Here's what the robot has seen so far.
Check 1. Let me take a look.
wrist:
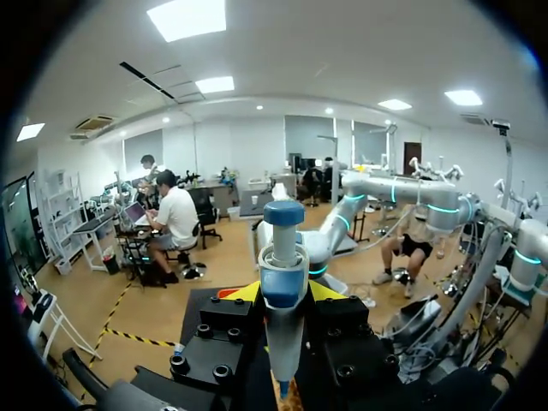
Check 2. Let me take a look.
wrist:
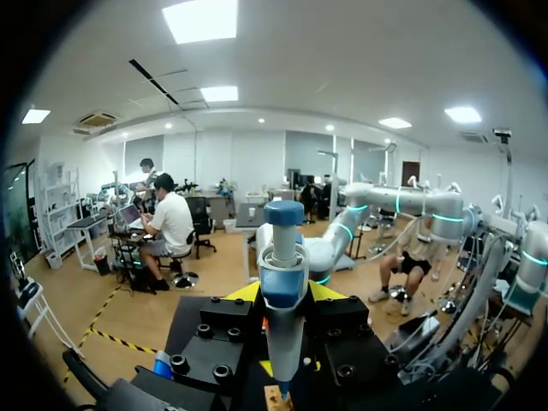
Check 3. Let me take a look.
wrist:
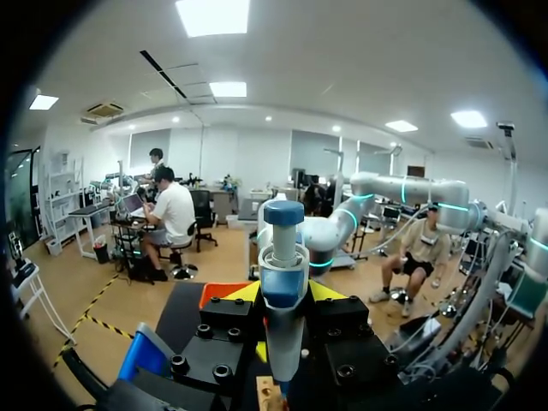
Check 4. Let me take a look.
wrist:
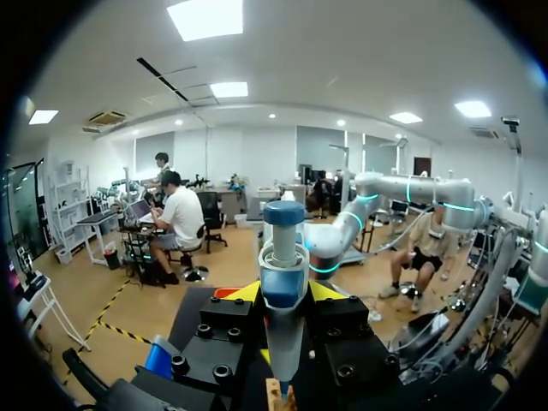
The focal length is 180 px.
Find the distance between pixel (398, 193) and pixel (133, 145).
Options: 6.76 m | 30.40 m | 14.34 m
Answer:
6.76 m
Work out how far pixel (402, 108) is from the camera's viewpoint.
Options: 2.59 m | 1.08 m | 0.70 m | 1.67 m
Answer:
2.59 m
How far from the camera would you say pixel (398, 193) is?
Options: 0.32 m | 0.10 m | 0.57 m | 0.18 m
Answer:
0.57 m
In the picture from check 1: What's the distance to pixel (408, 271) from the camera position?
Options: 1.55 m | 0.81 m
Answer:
1.55 m
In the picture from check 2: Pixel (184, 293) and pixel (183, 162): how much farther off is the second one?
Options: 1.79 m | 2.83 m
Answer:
2.83 m
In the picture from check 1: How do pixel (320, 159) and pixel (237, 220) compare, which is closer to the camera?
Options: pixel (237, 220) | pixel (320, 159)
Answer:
pixel (237, 220)
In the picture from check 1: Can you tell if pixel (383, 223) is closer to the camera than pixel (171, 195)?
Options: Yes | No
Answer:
No
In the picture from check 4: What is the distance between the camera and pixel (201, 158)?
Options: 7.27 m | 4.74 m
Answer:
4.74 m
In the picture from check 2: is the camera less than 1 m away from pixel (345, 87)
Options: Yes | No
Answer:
No
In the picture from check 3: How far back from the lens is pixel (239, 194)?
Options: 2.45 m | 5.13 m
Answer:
5.13 m
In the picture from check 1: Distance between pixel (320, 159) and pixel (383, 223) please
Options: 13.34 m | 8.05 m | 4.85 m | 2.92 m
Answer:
2.92 m
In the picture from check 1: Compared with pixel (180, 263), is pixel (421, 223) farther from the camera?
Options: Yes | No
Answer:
No
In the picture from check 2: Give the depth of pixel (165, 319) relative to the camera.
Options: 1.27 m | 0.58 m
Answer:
1.27 m
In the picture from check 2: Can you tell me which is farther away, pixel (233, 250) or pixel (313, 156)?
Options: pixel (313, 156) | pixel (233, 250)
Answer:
pixel (313, 156)
